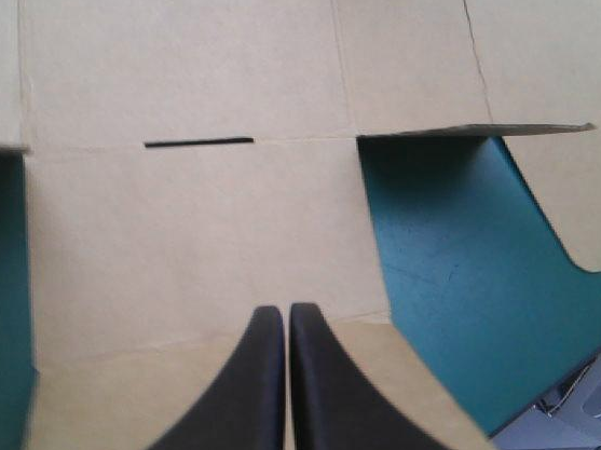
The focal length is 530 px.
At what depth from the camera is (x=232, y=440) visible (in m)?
0.069

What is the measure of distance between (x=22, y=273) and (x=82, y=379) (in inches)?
2.30

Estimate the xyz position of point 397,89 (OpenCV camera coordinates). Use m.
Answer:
(0.060, -0.085, 0.332)

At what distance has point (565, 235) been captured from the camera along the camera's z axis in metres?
0.338

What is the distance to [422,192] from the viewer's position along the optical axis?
32.0cm

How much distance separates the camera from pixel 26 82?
10.83 inches

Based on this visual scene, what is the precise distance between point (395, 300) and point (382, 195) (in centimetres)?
6.1

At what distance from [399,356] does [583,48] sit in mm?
260

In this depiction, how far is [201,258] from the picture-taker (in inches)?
10.94

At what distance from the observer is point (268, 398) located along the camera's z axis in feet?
0.264

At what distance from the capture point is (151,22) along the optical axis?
0.986ft

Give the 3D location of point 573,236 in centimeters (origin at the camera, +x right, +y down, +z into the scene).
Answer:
(16.8, 0.7, 33.9)

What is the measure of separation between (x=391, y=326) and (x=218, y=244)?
0.341 ft

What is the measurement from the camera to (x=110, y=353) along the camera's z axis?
25.6 centimetres

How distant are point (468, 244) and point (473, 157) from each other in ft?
0.185

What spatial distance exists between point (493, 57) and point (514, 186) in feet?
0.291

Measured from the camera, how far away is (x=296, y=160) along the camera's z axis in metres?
0.305

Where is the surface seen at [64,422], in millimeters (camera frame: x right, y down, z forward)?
(-103, 86, 235)
